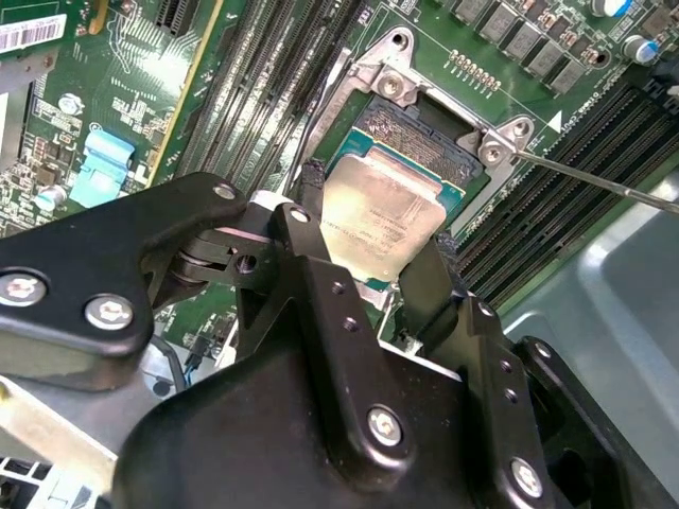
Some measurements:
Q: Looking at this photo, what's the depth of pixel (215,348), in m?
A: Around 0.234 meters.
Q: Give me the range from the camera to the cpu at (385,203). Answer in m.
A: 0.142 meters from the camera.
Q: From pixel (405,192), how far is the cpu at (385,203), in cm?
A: About 0.8 centimeters, straight-line.
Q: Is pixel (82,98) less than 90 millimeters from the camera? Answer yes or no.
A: No
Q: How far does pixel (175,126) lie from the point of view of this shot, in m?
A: About 0.131 meters.
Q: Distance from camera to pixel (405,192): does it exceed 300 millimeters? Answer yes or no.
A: No
